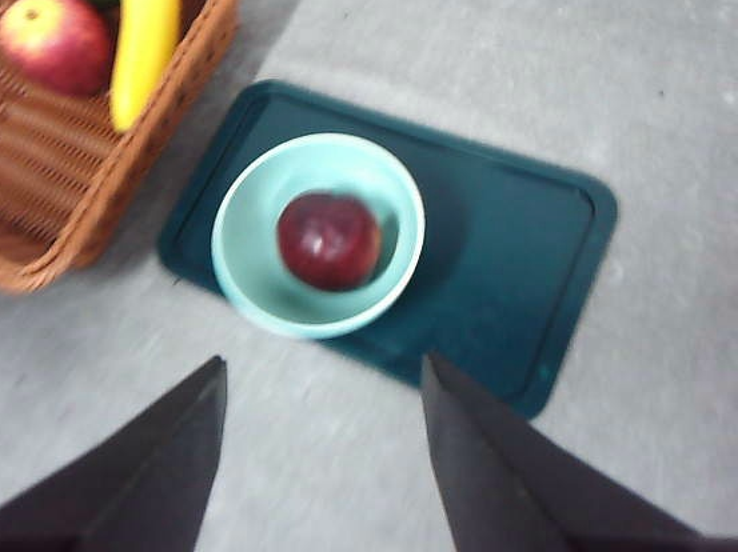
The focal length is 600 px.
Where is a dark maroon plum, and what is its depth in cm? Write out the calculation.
Position in the image: (331, 242)
Edge pixels: (278, 242), (379, 242)
Apparent size = 379 - 278 = 101 px
Actual size ≈ 5.8 cm
Depth = focal length · actual size / apparent size = 600 · 5.8 / 101 = 34.5 cm
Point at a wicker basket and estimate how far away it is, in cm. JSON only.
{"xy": [6, 179], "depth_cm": 45.9}
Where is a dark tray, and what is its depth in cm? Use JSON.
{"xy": [511, 287], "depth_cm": 35.8}
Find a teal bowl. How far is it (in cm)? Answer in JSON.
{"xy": [254, 262], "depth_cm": 36.8}
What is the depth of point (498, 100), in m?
0.407
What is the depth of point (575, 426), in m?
0.327
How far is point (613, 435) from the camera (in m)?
0.322
